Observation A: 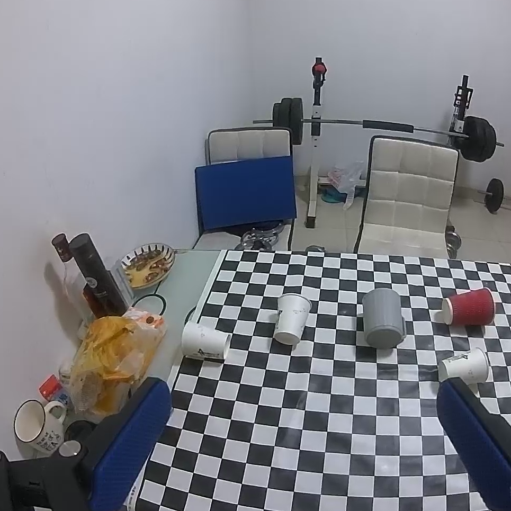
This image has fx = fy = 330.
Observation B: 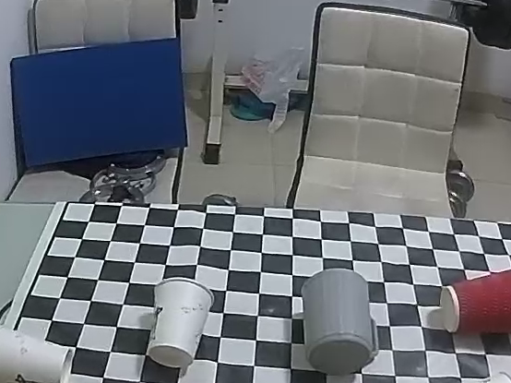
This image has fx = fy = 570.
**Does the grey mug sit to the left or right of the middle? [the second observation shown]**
Right

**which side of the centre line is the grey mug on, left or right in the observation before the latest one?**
Right

